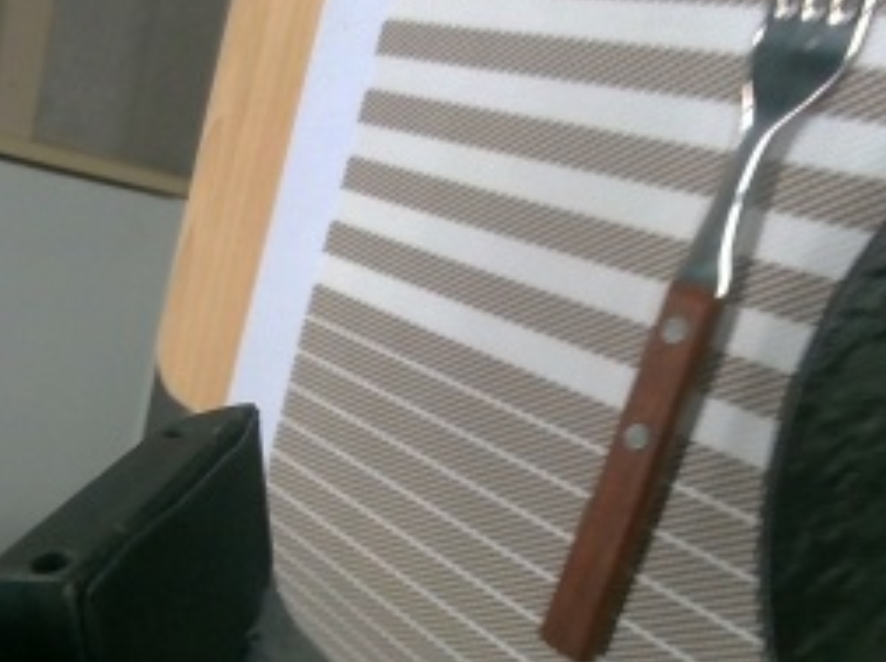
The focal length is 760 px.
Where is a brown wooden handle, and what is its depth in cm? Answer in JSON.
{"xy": [621, 509], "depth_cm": 18.6}
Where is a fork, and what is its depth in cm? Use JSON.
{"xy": [814, 33], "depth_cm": 17.0}
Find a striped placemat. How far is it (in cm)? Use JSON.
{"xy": [551, 110], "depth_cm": 21.1}
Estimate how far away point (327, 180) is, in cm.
26.3
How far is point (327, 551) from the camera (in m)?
0.261
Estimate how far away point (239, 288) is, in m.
0.327
